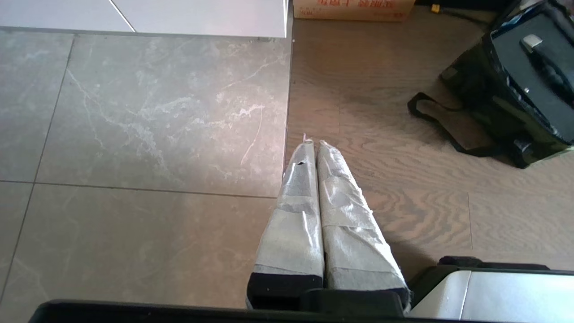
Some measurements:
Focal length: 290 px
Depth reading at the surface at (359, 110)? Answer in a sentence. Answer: It's 73.6 centimeters away.
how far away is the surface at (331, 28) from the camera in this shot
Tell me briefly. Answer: 79.3 centimeters.
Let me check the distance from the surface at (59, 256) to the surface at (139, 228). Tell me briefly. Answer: About 19.6 centimeters.
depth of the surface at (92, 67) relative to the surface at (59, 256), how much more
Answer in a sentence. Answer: The surface at (92, 67) sits 11.0 centimeters further back.
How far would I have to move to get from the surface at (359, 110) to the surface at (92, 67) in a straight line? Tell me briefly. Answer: Best guess: 72.1 centimeters.
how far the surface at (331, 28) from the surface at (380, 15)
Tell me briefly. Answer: Looks like 13.1 centimeters.
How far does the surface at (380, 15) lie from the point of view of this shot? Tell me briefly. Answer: About 76.8 centimeters.
